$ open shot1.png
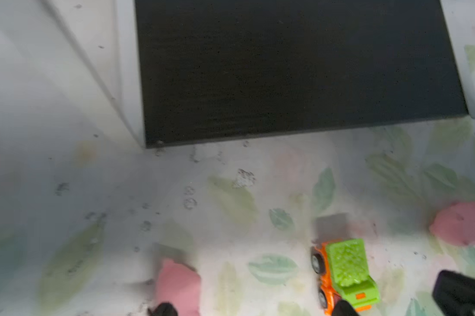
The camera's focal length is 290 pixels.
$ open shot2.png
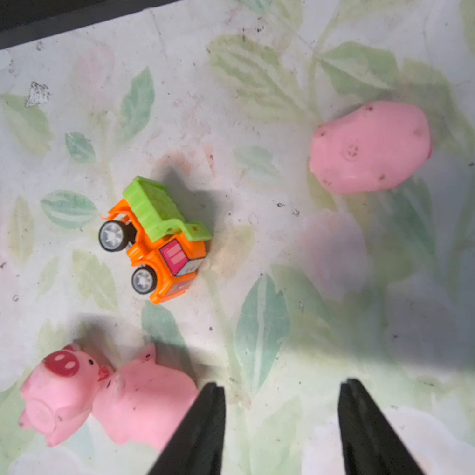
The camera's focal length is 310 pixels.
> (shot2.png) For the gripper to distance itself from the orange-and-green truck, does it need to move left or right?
right
